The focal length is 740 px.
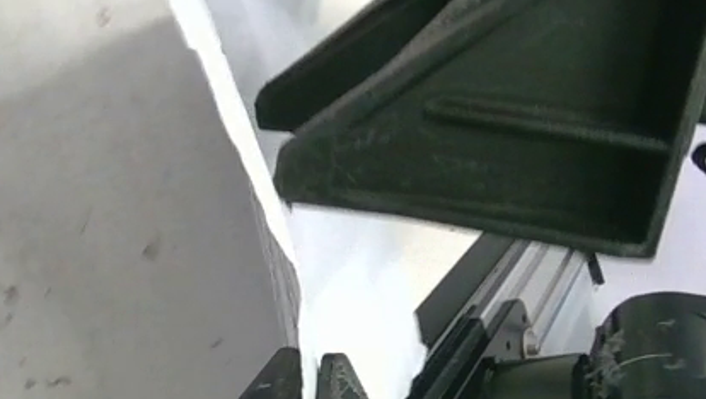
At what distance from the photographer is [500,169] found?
0.519 ft

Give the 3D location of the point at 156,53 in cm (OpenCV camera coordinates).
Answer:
(-7.3, -5.3, 27.7)

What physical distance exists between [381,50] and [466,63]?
3.68 inches

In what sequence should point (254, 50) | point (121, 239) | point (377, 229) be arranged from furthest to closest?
1. point (377, 229)
2. point (254, 50)
3. point (121, 239)

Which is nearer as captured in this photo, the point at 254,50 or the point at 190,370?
the point at 190,370

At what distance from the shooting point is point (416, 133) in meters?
0.157

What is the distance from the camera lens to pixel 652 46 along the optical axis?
15.3 cm

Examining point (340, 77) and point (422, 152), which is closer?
point (422, 152)

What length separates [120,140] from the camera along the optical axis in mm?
252

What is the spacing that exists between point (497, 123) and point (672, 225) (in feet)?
1.832

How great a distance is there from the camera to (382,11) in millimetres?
243

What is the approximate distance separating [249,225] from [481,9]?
167mm

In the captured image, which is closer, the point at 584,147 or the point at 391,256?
the point at 584,147

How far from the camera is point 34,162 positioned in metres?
0.222

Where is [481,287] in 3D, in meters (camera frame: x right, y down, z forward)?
(0.083, 0.058, 0.478)

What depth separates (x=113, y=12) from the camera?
265 mm

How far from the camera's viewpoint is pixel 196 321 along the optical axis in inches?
10.25

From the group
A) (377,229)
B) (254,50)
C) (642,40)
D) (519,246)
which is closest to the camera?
(642,40)

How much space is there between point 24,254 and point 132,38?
3.73 inches

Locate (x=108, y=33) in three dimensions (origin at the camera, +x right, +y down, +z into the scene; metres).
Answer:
(-0.085, -0.057, 0.260)

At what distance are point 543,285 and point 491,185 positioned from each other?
0.441 meters

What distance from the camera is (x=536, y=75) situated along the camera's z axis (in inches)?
6.10

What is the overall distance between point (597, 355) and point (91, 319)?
0.267 m
